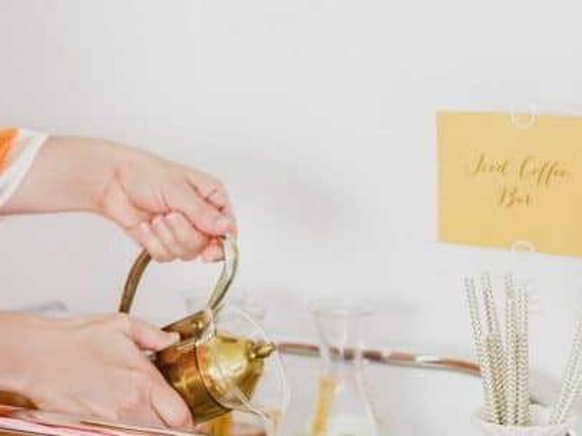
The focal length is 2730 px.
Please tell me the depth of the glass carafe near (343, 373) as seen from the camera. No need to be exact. 231cm
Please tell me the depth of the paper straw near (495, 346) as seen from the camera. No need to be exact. 214cm
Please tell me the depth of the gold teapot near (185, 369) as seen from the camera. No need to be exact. 212cm
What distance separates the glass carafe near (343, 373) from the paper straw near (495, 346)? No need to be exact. 21cm
